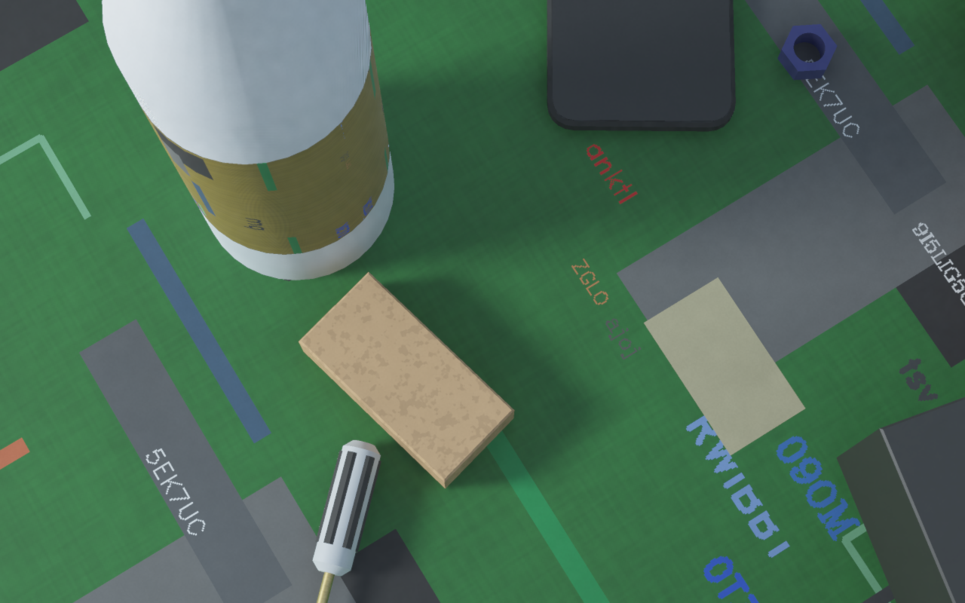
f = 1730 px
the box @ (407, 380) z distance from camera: 65cm
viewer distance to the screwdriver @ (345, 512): 64cm
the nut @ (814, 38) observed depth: 69cm
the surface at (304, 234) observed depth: 61cm
